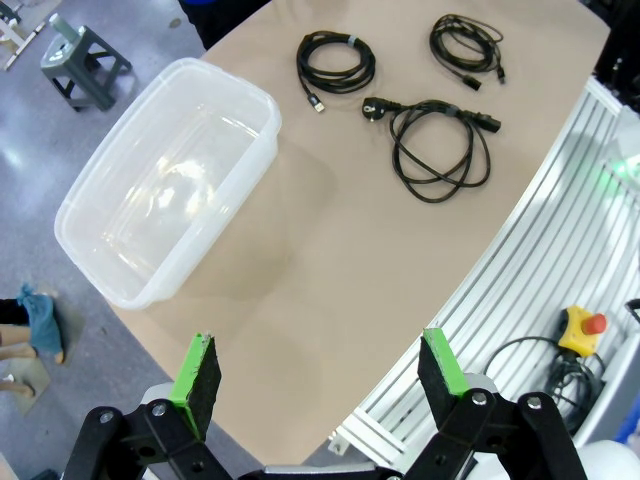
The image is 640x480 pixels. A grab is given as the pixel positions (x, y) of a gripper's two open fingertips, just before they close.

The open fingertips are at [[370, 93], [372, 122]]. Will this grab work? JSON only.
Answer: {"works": true}

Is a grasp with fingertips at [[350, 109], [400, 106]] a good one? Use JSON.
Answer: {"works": true}

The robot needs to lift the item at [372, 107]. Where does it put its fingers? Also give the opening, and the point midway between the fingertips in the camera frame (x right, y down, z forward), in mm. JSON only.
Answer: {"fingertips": [[375, 94], [375, 121]], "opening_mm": 51, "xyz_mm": [90, -216, 534]}

